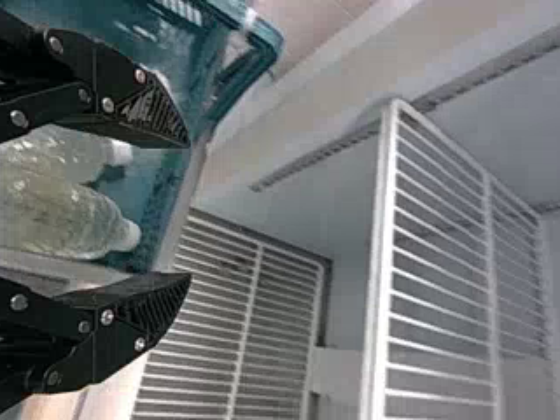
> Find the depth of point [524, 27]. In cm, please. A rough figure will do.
25cm
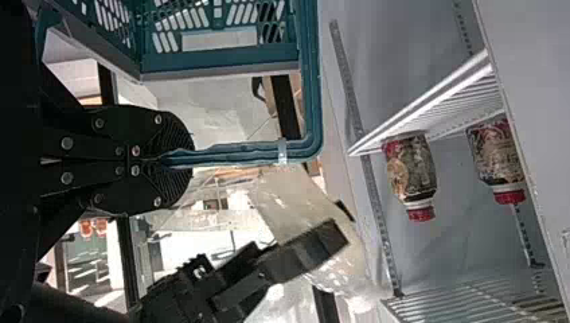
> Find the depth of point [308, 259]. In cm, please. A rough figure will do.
23cm
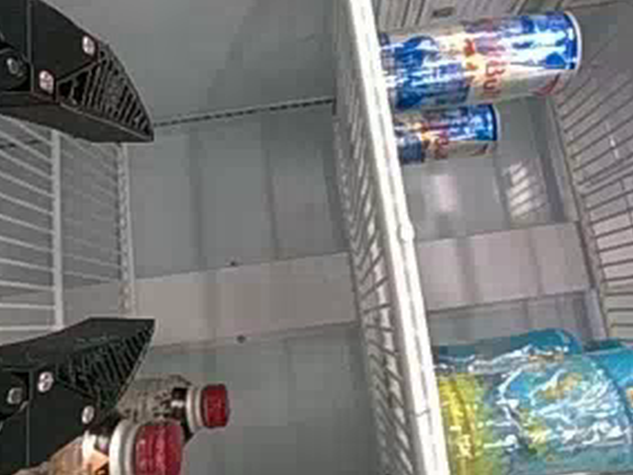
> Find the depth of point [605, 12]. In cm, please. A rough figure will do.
49cm
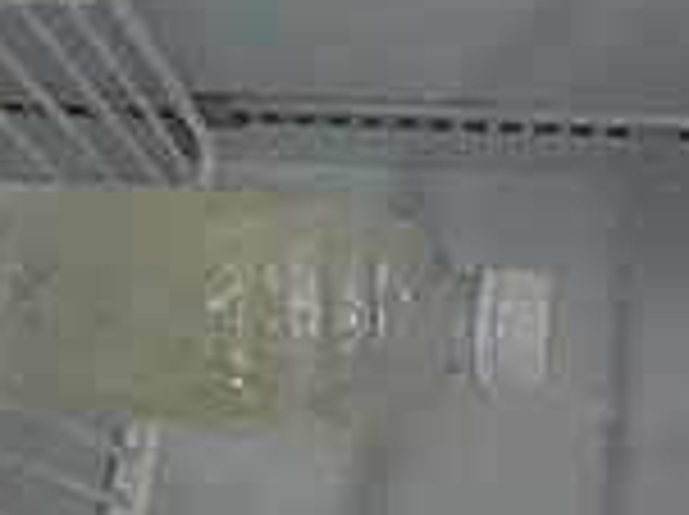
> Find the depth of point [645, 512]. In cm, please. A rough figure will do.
37cm
